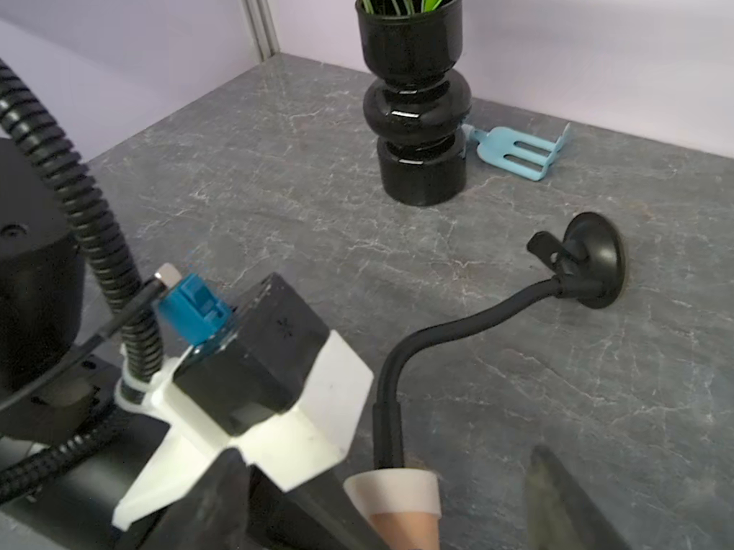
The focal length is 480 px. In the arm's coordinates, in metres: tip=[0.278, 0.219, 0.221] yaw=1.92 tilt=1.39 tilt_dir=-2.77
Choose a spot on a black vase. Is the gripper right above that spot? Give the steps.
Black vase: at (415, 119)
Spot straight below the gripper: below the image
Gap right in the image ≈ 0.015 m
Gap up in the image ≈ 0.350 m
Image right, in the arm's axes = (cos(yaw), sin(yaw)) = (cos(1.92), sin(1.92)) = (-0.342, 0.940)
Image up, in the arm's axes = (-sin(yaw), cos(yaw)) = (-0.940, -0.342)
Move = gap right · image right + gap up · image up = 0.015 · (-0.342, 0.940) + 0.350 · (-0.940, -0.342) = (-0.334, -0.106) m
New position = tip + move = (0.278, 0.219) + (-0.334, -0.106) = (-0.056, 0.113) m
Length of the move = √((-0.334)² + (-0.106)²) = 0.350 m
Lined up (within 0.02 m)? 0.350 ≥ 0.02, so no
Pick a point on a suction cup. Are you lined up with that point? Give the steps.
Suction cup: at (595, 258)
Spot straight below the gripper: below the image
Gap right in the image ≈ 0.135 m
Gap up in the image ≈ 0.218 m
Image right, in the arm's axes = (cos(yaw), sin(yaw)) = (cos(1.92), sin(1.92)) = (-0.342, 0.940)
Image up, in the arm's axes = (-sin(yaw), cos(yaw)) = (-0.940, -0.342)
Move = gap right · image right + gap up · image up = 0.135 · (-0.342, 0.940) + 0.218 · (-0.940, -0.342) = (-0.251, 0.052) m
New position = tip + move = (0.278, 0.219) + (-0.251, 0.052) = (0.027, 0.271) m
Length of the move = √((-0.251)² + 0.052²) = 0.256 m
Lined up (within 0.02 m)? 0.256 ≥ 0.02, so no
